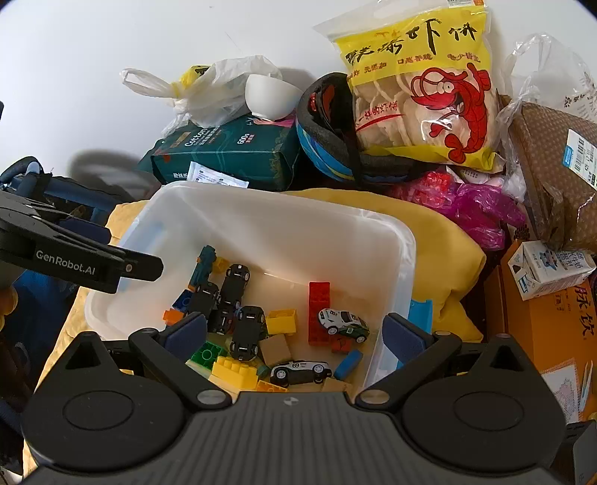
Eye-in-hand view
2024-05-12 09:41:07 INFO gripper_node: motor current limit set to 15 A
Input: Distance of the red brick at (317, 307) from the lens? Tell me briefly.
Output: It's roughly 30.9 centimetres from the lens.
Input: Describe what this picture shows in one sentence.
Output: A robot gripper is positioned over a translucent plastic bin holding toy cars and building blocks, with packaged food, bags and boxes around it.
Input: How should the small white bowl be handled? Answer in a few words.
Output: Grip the rim gently.
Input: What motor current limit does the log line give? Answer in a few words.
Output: 15 A
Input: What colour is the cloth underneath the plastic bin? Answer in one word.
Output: Yellow
